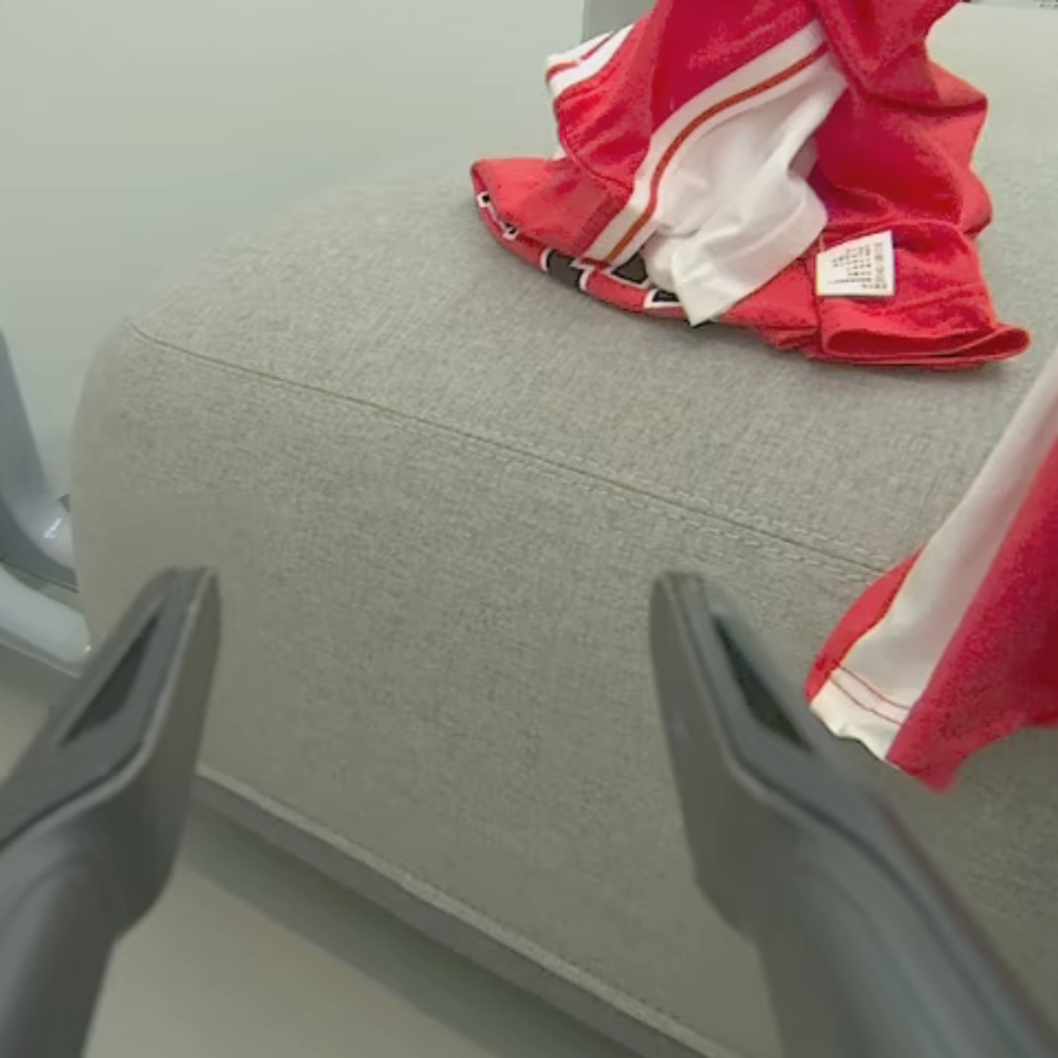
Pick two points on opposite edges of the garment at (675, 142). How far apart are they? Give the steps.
Physical size: about 20.2 cm
Endpoints: (471, 169), (983, 102)
Size in pixels = sqrt((983 - 471)^2 + (169 - 102)^2) = 516 px
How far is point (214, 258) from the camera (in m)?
0.508
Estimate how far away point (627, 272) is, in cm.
42.0
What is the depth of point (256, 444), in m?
0.435
